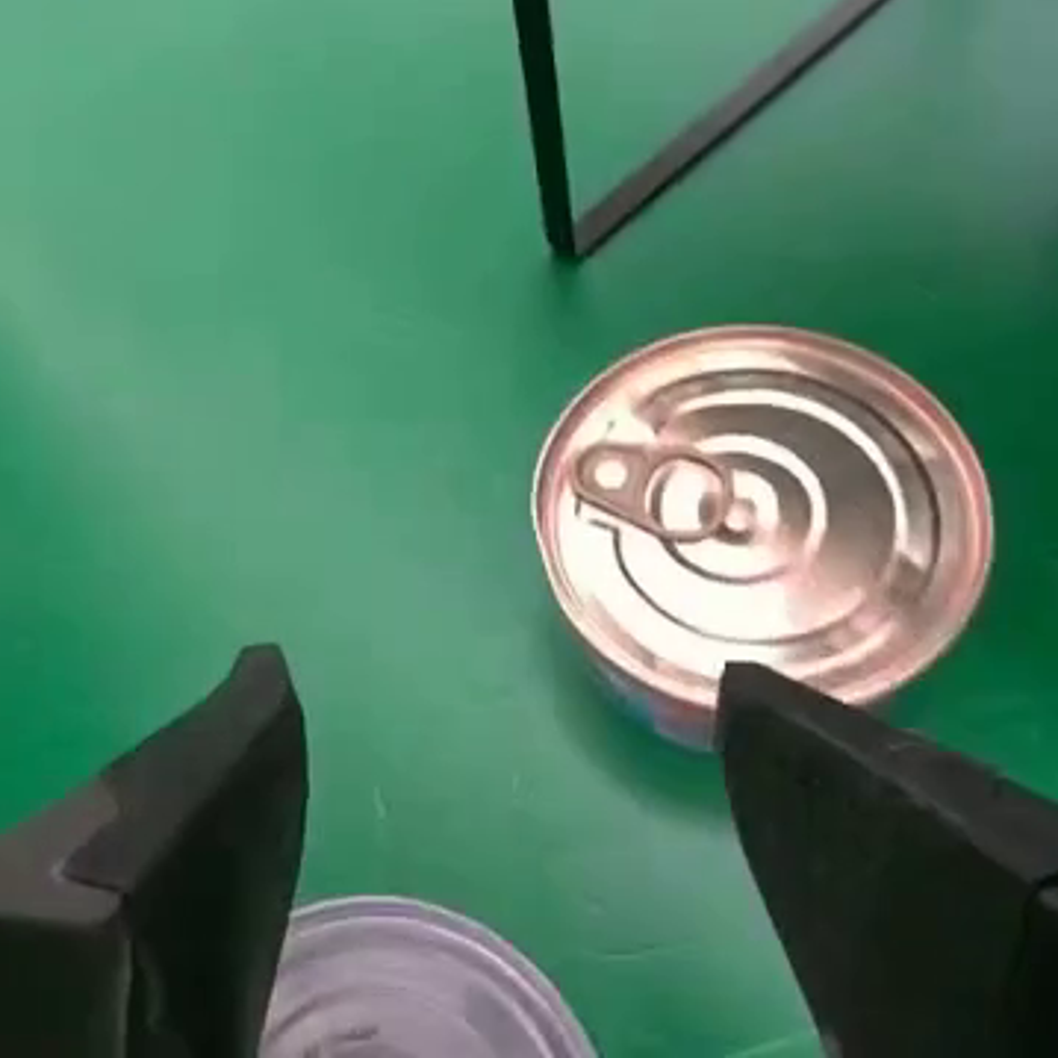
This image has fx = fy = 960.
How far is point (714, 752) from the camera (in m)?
0.209
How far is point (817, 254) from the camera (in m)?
0.271
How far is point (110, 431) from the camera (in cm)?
28.8
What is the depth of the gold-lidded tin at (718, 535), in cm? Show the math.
Physical size ≈ 8.3 cm
Opposite edges: (550, 582), (979, 463)
Apparent size = sqrt((979 - 550)^2 + (582 - 463)^2) = 445 px
Distance = focal length * physical size / apparent size = 960 * 8.3 / 445 = 17.9 cm
